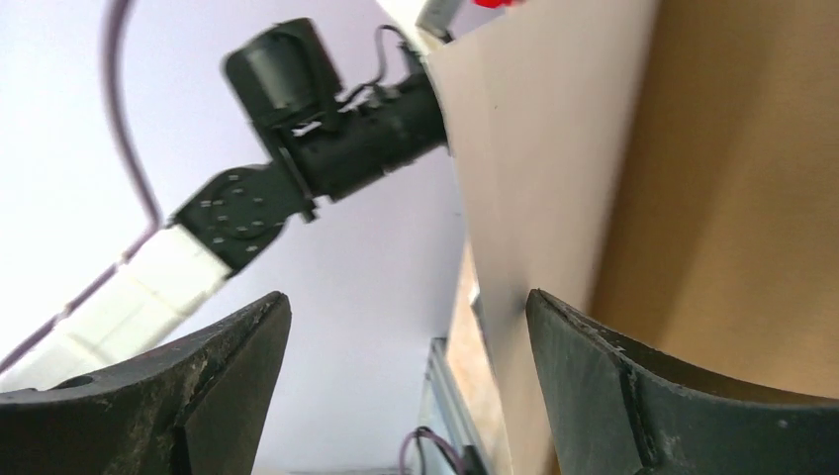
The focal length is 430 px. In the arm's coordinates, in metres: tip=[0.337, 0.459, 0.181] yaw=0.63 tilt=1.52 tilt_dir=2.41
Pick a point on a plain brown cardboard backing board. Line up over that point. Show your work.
Plain brown cardboard backing board: at (717, 286)
Where the gripper would land: (766, 330)
Offset right in the image ≈ -0.013 m
Offset up in the image ≈ 0.026 m
Image right, in the arm's axes = (cos(yaw), sin(yaw)) = (cos(0.63), sin(0.63)) = (0.808, 0.589)
Image up, in the arm's axes = (-sin(yaw), cos(yaw)) = (-0.589, 0.808)
Move = offset right × image right + offset up × image up = -0.013 × (0.808, 0.589) + 0.026 × (-0.589, 0.808) = (-0.026, 0.013) m
Target = tip + move = (0.337, 0.459) + (-0.026, 0.013) = (0.311, 0.472) m
Length of the move = √((-0.026)² + 0.013²) = 0.029 m
Lined up before moving (within 0.02 m)? 0.029 ≥ 0.02, so no
